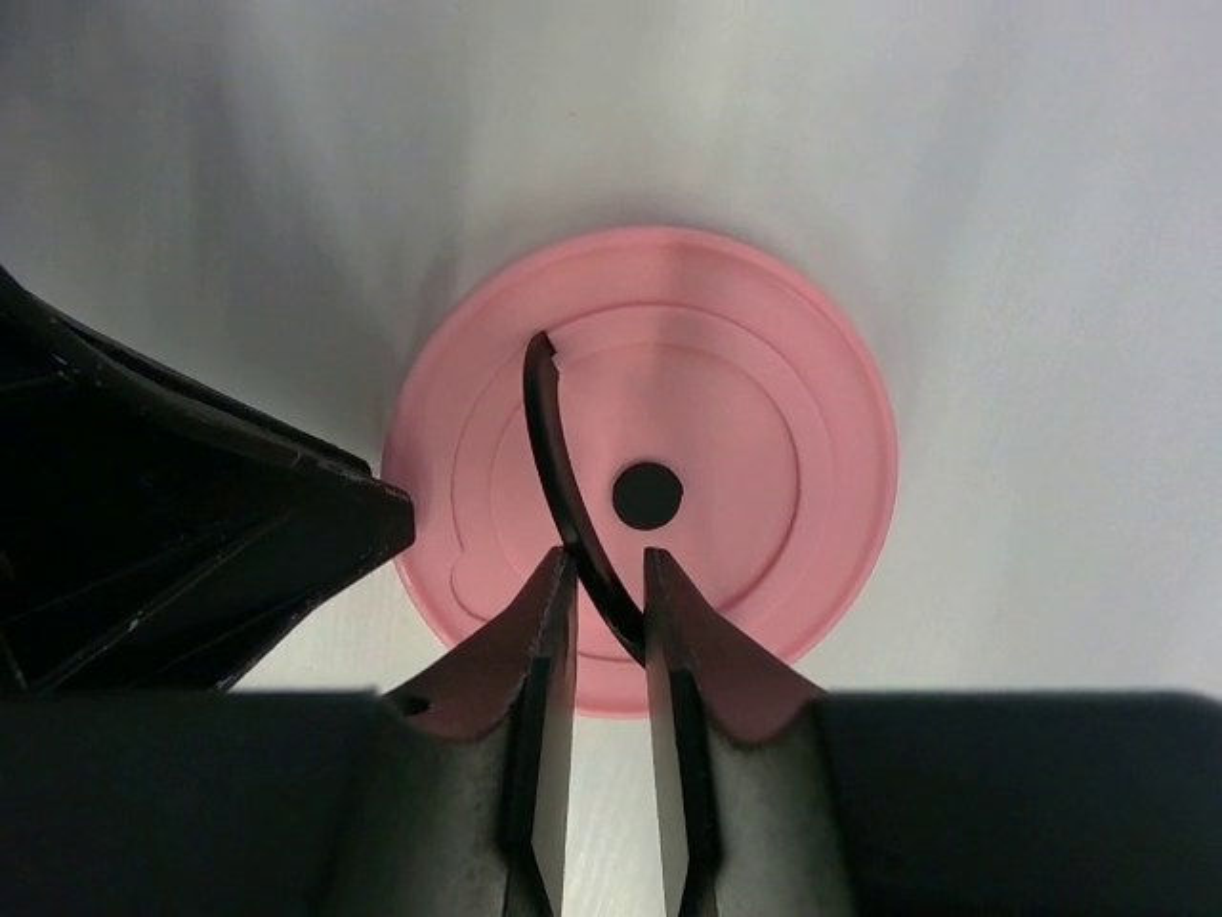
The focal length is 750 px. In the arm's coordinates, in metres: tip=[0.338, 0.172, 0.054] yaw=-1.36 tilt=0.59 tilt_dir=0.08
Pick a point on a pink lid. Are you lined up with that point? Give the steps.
Pink lid: pixel (711, 367)
Spot straight below the gripper: (598, 506)
Gap right in the picture ≈ 0.028 m
Gap up in the picture ≈ 0.033 m
Picture right, in the arm's axes = (cos(yaw), sin(yaw)) = (cos(-1.36), sin(-1.36)) = (0.209, -0.978)
Picture up, in the arm's axes = (-sin(yaw), cos(yaw)) = (0.978, 0.209)
Move = gap right × picture right + gap up × picture up = 0.028 × (0.209, -0.978) + 0.033 × (0.978, 0.209) = (0.038, -0.020) m
Target = tip + move = (0.338, 0.172) + (0.038, -0.020) = (0.376, 0.152) m
Distance to move = √(0.038² + (-0.020)²) = 0.043 m
Lined up (within 0.02 m)? 0.043 ≥ 0.02, so no
